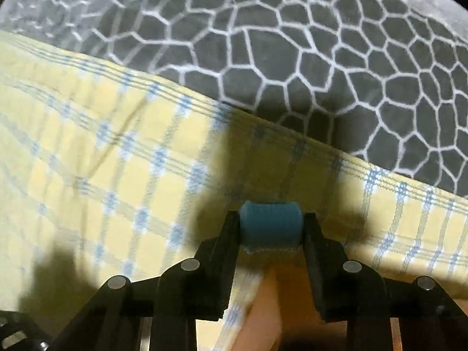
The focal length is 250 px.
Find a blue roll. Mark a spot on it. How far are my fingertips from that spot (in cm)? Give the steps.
Where the fingertips would meet: at (272, 223), depth ≈ 12.9 cm
Blue roll: at (271, 224), depth ≈ 11.0 cm
Ahead = object depth - fingertip depth = 11.0 - 12.9 = -1.9 cm
Right of the fingertips ≈ -0.1 cm
Down from the fingertips ≈ -0.5 cm
Straight-line distance = √(ahead² + right² + down²) = √((-1.9)² + (-0.1)² + (-0.5)²) = 2.0 cm
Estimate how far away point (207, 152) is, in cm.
16.7
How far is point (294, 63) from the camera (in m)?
0.176
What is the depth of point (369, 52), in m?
0.180
